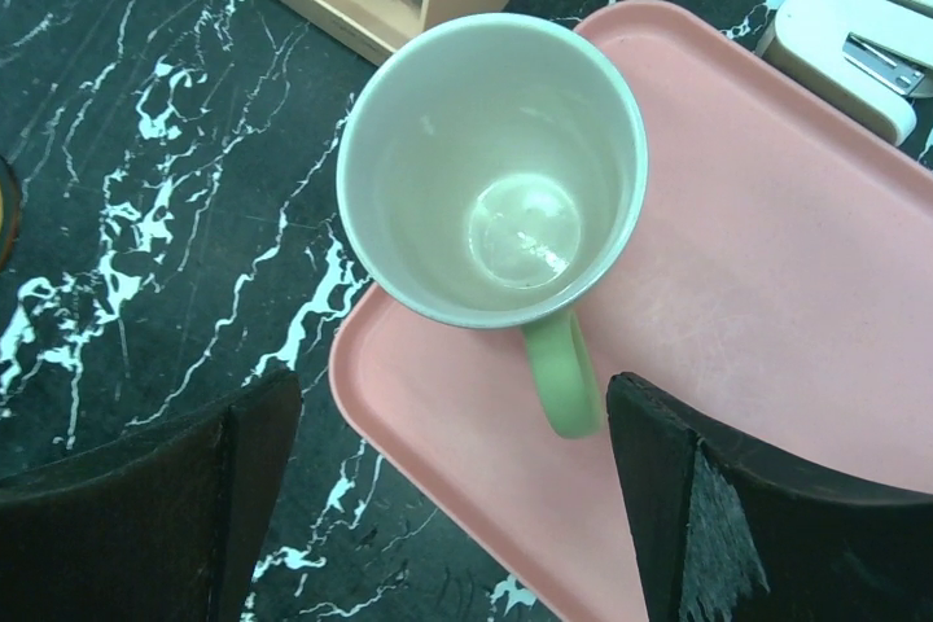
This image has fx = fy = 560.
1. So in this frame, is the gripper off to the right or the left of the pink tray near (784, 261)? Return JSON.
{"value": "left"}
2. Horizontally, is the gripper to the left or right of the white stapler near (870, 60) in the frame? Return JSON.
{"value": "left"}
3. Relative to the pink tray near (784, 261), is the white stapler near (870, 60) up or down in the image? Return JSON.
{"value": "up"}
